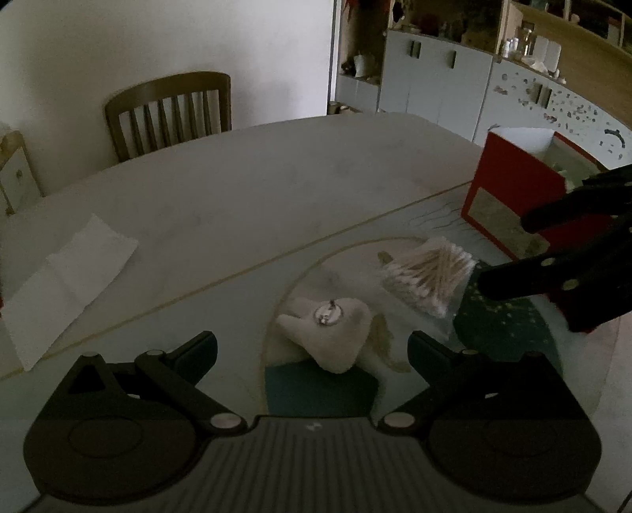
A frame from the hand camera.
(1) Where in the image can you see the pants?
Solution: can't see any pants
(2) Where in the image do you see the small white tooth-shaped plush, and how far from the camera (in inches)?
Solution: x=328, y=328, 6.7 inches
